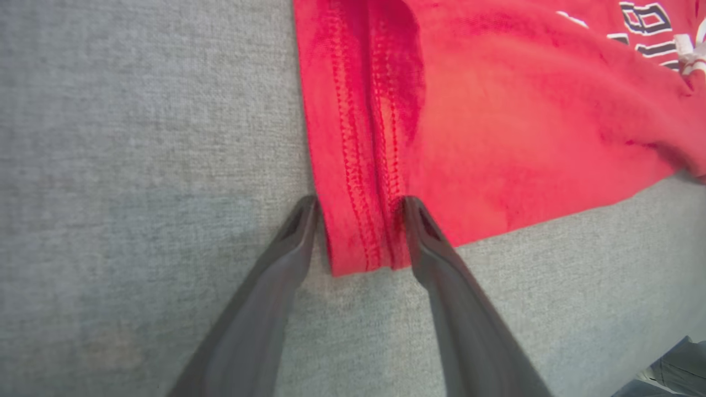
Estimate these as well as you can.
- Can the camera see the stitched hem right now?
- Yes.
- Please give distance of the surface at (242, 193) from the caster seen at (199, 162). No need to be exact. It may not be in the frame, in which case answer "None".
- None
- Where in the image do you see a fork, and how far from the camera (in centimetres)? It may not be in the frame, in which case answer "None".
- None
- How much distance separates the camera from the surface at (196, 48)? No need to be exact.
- 8 cm.
